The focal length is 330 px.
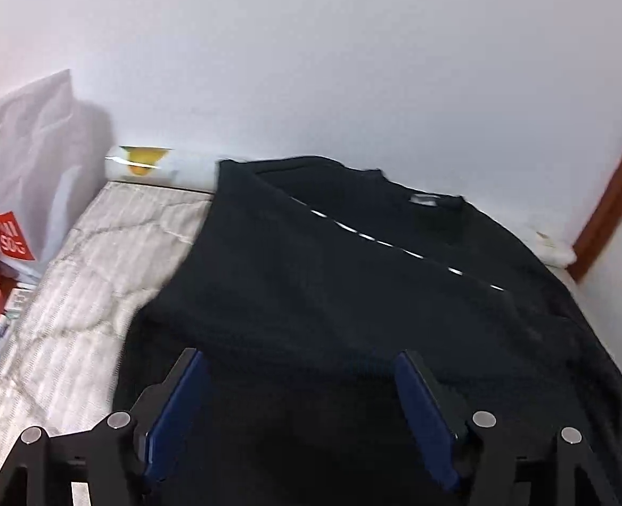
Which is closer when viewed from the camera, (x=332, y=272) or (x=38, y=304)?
(x=38, y=304)

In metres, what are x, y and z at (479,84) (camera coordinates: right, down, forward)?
(0.249, -0.250, 0.389)

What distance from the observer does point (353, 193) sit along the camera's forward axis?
423mm

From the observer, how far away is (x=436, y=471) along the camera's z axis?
0.217 ft

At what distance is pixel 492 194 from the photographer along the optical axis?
20.01 inches

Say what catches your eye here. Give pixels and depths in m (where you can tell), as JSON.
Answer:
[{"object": "white shopping bag", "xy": [24, 176]}, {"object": "rolled sheet", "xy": [157, 165], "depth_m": 0.378}, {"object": "striped mattress", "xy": [93, 272], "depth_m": 0.265}, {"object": "black knit sweater", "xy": [360, 304], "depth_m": 0.320}]

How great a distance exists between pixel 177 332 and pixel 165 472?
0.18 m

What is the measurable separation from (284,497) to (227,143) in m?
0.41

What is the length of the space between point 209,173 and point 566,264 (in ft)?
2.32

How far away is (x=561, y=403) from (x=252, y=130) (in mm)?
525

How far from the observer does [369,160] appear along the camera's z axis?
18.11 inches

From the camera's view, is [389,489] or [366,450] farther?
[366,450]

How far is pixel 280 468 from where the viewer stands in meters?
0.18

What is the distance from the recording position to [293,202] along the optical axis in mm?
377

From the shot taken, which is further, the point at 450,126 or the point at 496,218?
the point at 496,218

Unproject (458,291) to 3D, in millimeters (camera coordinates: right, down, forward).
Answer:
(183, 47, 373)

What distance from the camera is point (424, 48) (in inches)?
14.11

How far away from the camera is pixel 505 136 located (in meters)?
0.44
